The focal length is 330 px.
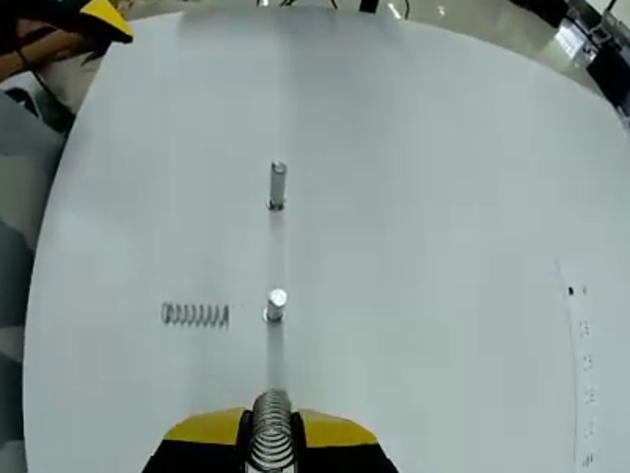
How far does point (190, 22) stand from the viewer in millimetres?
408

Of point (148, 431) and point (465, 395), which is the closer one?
point (148, 431)

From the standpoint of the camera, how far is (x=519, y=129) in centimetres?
40.8

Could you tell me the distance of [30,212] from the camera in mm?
250

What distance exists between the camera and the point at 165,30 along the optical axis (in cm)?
39.5

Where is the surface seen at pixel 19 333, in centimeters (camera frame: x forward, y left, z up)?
(22.2, 29.0, -9.2)

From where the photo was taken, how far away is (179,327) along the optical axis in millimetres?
235

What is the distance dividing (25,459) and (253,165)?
36.9 cm

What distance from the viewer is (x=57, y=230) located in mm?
250

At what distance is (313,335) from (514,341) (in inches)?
7.98

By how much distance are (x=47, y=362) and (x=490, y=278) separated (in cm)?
41.7

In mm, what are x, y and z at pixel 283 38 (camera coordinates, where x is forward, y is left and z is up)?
(405, 33, 277)

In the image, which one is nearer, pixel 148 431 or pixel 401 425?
pixel 148 431

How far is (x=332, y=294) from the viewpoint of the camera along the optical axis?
0.871 feet

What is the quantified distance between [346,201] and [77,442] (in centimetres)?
31.7

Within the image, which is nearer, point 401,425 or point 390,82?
point 401,425

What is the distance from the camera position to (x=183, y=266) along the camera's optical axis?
25.6 cm

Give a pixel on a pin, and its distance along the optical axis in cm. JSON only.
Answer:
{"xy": [277, 307], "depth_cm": 20.1}
